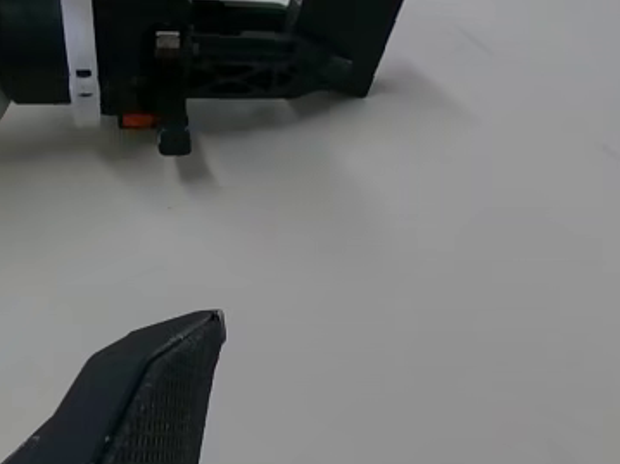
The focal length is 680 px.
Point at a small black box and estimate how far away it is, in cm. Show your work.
Location: (344, 2)
Opposite edges: (290, 5), (387, 37)
Size in pixels = √((387 − 290)² + (37 − 5)²) = 102 px
True size ≈ 4.5 cm
Distance from the camera = focal length × true size / size in pixels = 680 × 4.5 / 102 = 30.0 cm
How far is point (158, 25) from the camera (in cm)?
25.0
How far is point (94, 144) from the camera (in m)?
0.287
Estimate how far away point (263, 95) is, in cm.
29.6
